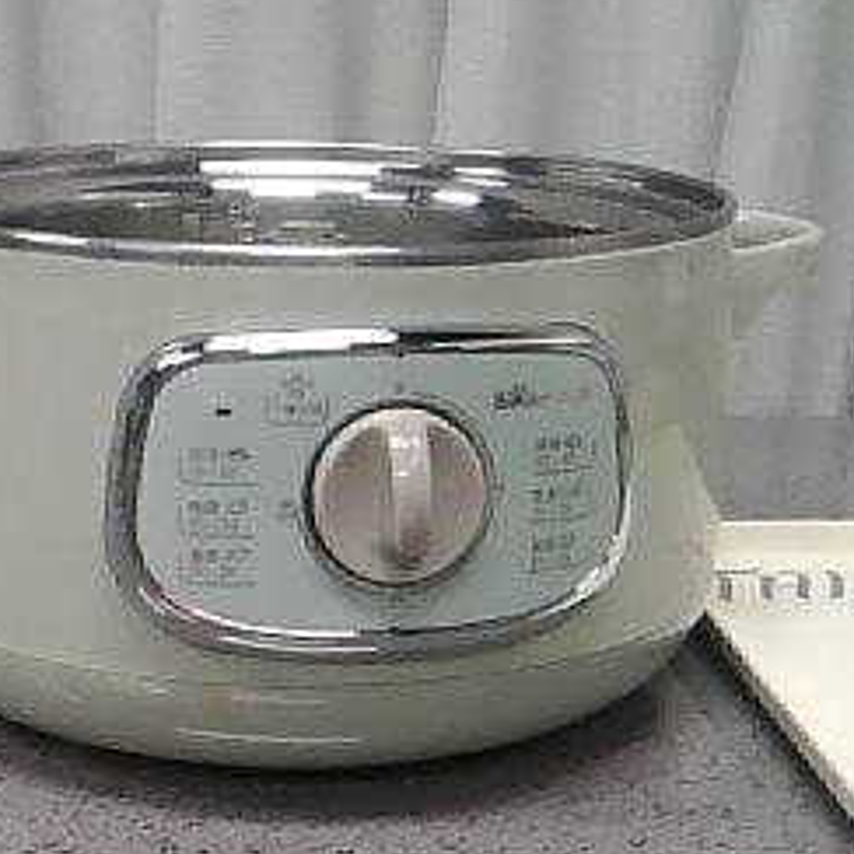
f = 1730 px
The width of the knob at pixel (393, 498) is 1.6 in.
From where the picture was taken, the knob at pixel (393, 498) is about 14.7 in away.
